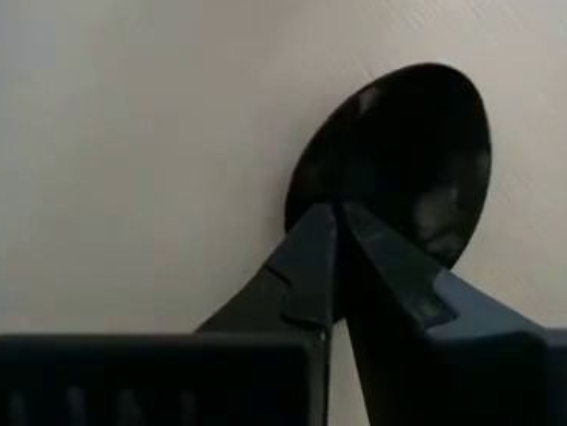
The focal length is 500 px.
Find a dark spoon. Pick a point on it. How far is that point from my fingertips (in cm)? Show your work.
Where the fingertips would meet: at (346, 233), depth ≈ 10.9 cm
Dark spoon: at (398, 151), depth ≈ 11.0 cm
Forward = object depth - fingertip depth = 11.0 - 10.9 = 0.1 cm
Right of the fingertips ≈ 1.2 cm
Down from the fingertips ≈ -1.8 cm
Total distance = sqrt(forward^2 + right^2 + down^2) = sqrt(0.1^2 + 1.2^2 + (-1.8)^2) = 2.2 cm
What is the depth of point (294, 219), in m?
0.110
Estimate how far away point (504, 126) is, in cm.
13.3
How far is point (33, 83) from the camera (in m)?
0.127
